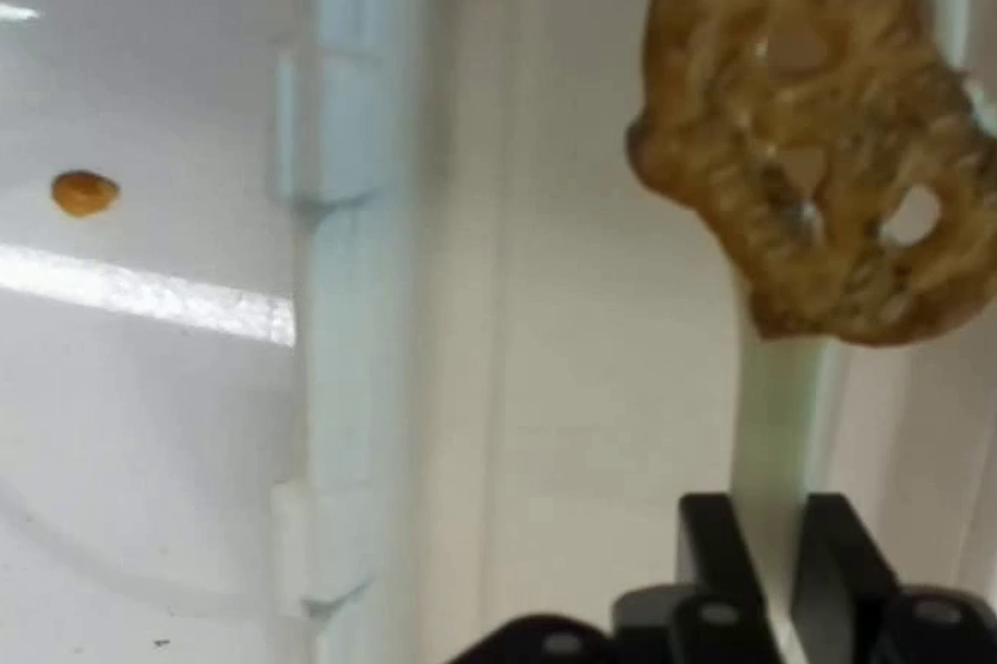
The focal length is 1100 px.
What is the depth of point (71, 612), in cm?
26.2
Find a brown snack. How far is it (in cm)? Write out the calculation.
Position in the image: (809, 120)
Opposite edges: (697, 211), (939, 57)
Size in pixels = sqrt((939 - 697)^2 + (211 - 57)^2) = 287 px
Actual size ≈ 3.4 cm
Depth = focal length * actual size / size in pixels = 1100 * 3.4 / 287 = 13.0 cm
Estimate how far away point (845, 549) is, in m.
0.148
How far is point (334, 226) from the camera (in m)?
0.204
